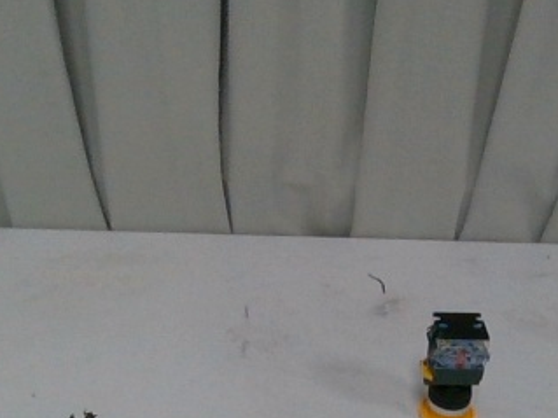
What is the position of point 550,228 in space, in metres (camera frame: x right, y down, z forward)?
(0.271, 0.019, 0.687)

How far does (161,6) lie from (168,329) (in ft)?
0.857

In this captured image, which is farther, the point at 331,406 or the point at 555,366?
the point at 555,366

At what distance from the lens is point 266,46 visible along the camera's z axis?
602 mm

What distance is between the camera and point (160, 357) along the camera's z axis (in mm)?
530

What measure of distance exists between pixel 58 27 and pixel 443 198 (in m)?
0.375

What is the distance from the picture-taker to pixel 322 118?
0.637 m

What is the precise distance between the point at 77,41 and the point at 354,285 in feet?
1.041

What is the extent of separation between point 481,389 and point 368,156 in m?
0.243

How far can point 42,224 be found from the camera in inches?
28.01

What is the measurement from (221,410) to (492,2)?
1.272ft

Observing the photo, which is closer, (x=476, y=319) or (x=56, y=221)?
(x=476, y=319)

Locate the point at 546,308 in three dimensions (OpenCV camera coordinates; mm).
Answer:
(234, 87, 594)

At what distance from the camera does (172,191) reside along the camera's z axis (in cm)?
68.2

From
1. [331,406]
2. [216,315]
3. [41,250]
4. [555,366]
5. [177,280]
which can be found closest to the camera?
[331,406]

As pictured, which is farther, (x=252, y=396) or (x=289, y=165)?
(x=289, y=165)

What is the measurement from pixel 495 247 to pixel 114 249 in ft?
1.235

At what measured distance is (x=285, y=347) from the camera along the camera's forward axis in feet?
1.781

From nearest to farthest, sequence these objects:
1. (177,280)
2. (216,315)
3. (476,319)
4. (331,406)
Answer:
(476,319) < (331,406) < (216,315) < (177,280)

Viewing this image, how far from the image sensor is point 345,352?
1.759ft

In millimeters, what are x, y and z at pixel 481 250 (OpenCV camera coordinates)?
(202, 42, 685)

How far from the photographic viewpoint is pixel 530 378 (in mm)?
508

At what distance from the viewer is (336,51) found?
0.605 m
